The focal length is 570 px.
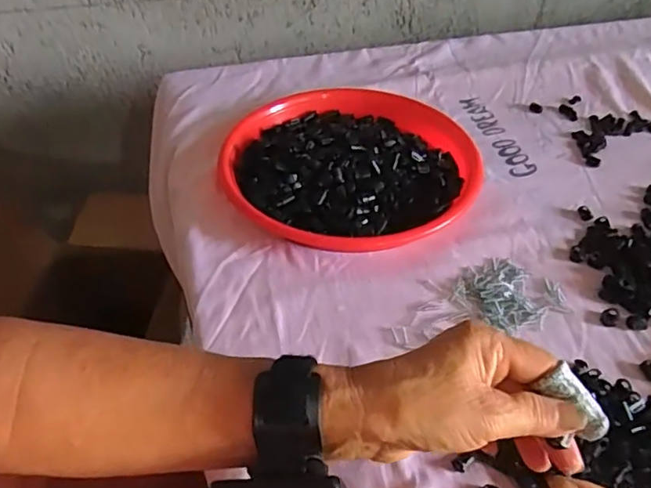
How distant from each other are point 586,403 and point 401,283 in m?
0.20

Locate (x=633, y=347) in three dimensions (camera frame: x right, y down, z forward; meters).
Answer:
(0.240, 0.081, 0.442)

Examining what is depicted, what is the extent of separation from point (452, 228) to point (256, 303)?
0.19 meters

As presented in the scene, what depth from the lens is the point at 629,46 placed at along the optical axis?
0.80 m

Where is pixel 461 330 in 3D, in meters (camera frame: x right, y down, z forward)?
(0.075, 0.048, 0.316)

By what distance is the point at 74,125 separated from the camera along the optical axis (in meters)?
0.96

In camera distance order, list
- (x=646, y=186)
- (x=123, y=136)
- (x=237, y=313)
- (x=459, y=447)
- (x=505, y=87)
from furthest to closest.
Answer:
(x=123, y=136) → (x=505, y=87) → (x=646, y=186) → (x=237, y=313) → (x=459, y=447)

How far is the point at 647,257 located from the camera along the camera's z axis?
0.49 meters

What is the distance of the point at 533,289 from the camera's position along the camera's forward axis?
0.48m

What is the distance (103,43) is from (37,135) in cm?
20.3

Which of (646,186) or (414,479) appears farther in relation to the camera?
(646,186)

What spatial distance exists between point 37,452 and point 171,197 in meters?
0.33

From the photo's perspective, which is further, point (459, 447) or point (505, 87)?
point (505, 87)

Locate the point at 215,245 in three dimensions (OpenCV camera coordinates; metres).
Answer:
(-0.100, 0.002, 0.520)

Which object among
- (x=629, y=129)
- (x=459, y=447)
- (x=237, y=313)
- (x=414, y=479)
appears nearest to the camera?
(x=459, y=447)

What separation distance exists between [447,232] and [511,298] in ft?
0.29

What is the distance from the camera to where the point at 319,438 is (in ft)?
0.95

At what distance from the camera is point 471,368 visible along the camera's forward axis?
0.979ft

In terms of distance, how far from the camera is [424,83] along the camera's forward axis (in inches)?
28.39

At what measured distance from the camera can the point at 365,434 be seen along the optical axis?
11.35 inches

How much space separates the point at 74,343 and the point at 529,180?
0.46 metres

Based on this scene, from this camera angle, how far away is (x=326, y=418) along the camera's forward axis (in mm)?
288

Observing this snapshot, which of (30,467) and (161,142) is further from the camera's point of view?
(161,142)
